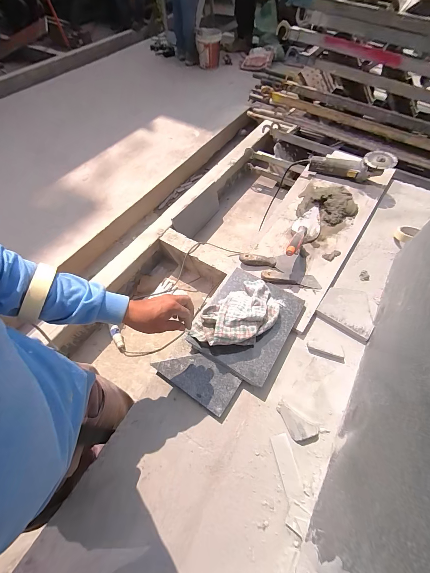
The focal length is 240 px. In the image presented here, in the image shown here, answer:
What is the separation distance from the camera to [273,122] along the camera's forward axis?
7.451 ft

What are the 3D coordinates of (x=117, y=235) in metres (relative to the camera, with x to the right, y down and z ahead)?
(-0.739, -0.382, 1.818)

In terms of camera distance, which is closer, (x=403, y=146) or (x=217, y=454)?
(x=217, y=454)

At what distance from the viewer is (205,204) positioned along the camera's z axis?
5.907ft

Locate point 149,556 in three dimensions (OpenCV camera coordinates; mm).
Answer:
(-119, 491, 438)

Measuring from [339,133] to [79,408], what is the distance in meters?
2.231

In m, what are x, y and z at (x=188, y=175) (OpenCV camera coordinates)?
(-0.247, -1.029, 2.237)

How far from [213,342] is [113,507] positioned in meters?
0.374

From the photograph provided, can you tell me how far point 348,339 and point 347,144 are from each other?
1788 millimetres

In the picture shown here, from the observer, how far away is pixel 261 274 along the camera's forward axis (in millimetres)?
700

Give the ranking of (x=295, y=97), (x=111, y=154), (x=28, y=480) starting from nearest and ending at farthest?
(x=28, y=480) → (x=295, y=97) → (x=111, y=154)

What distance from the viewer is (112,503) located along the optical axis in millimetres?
481

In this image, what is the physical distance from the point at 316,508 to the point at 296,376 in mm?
242

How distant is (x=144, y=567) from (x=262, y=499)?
0.784 feet

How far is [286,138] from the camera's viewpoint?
1930 millimetres

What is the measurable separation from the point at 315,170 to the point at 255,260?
21.96 inches

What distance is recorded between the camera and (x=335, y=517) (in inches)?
15.39

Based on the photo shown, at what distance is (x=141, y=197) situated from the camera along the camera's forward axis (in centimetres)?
191.2

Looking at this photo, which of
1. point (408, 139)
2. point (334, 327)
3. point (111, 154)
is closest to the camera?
point (334, 327)

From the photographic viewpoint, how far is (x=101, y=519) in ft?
1.536

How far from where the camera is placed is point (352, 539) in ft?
1.079

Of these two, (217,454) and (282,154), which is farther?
(282,154)

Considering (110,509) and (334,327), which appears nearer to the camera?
(110,509)
